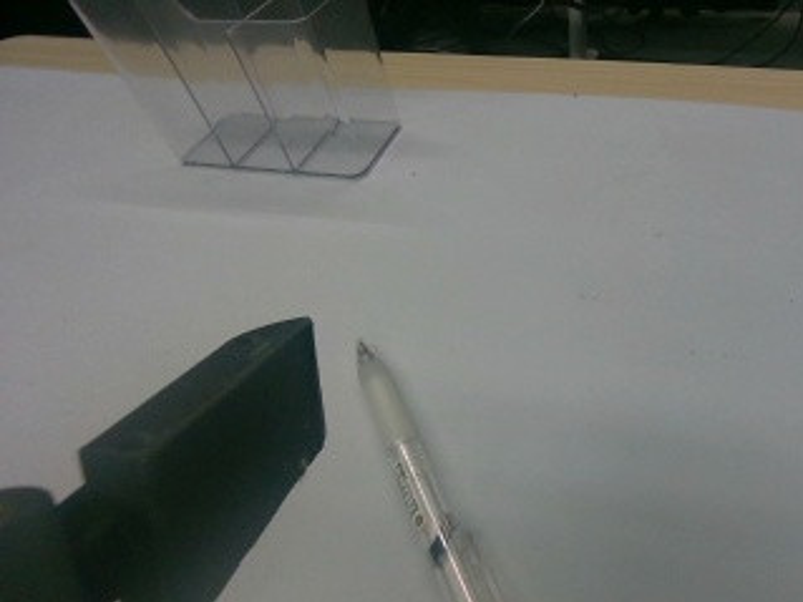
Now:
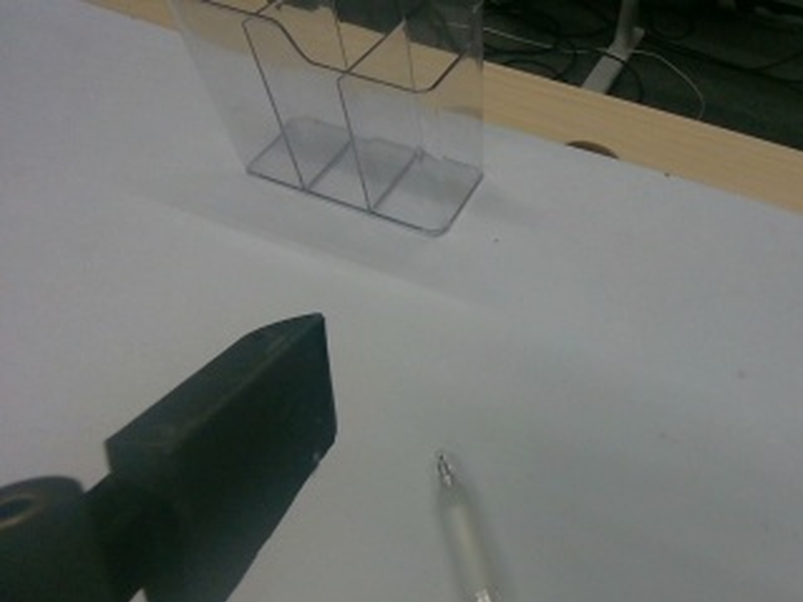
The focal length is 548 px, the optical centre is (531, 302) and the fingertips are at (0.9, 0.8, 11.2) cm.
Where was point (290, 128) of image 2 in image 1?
[219, 126]
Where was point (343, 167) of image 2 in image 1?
[268, 144]
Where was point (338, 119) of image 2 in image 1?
[257, 108]
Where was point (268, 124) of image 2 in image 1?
[198, 127]
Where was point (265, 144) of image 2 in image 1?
[197, 141]
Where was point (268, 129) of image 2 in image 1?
[198, 130]
